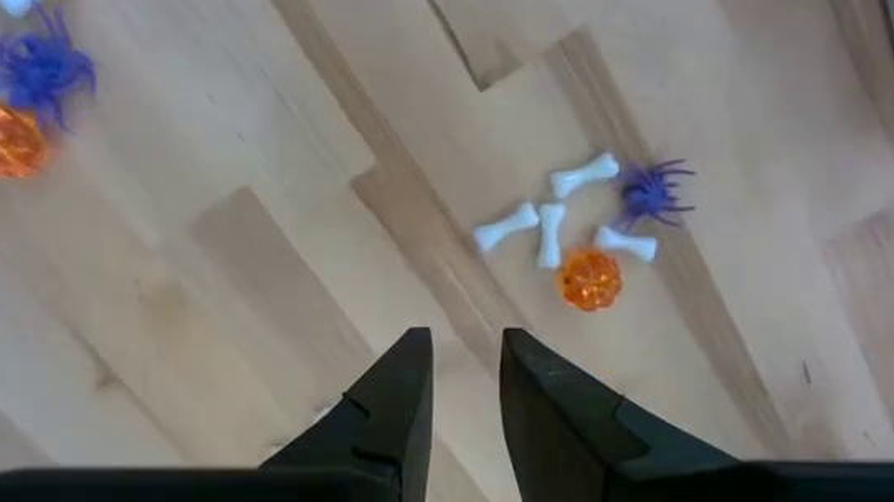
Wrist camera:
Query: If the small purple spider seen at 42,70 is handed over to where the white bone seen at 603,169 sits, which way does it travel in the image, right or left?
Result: right
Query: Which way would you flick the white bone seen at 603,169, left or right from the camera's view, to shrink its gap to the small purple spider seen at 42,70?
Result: left
